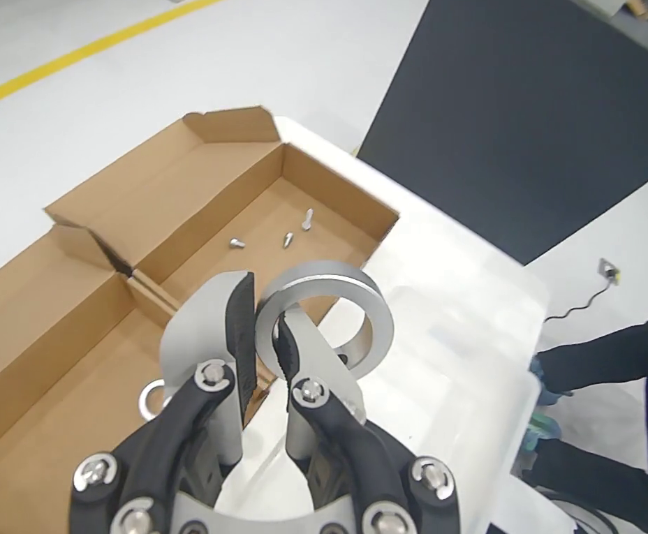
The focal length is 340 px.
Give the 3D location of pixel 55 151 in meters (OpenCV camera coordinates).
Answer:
(-1.174, -0.529, 1.326)

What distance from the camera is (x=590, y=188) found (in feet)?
3.52

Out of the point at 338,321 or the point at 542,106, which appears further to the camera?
the point at 542,106

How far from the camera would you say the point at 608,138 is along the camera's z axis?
967mm

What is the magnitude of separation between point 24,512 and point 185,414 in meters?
0.40

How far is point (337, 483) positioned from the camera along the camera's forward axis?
7.3 cm

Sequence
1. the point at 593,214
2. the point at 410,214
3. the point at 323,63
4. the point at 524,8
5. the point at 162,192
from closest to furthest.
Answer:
1. the point at 162,192
2. the point at 410,214
3. the point at 524,8
4. the point at 593,214
5. the point at 323,63

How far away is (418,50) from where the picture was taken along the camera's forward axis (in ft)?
3.52

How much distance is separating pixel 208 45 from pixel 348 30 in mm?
1022

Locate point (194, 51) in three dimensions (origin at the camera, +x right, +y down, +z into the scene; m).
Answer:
(-0.745, -1.259, 1.940)

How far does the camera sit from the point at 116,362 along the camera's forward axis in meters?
0.36

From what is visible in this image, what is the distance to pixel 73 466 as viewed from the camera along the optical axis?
0.29 meters

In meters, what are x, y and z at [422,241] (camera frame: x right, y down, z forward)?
(0.163, -0.042, 0.608)

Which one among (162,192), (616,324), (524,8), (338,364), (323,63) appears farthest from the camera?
(323,63)

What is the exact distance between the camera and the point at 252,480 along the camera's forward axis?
34.3 centimetres

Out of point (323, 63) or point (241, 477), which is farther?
point (323, 63)

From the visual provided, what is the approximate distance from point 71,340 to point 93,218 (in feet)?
0.80

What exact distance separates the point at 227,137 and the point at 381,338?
1.890ft

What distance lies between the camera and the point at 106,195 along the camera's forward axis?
517 millimetres

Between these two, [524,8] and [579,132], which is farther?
[579,132]

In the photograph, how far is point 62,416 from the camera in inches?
12.37

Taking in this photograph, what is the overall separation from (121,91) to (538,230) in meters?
1.94

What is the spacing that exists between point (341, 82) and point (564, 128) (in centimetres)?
145.0
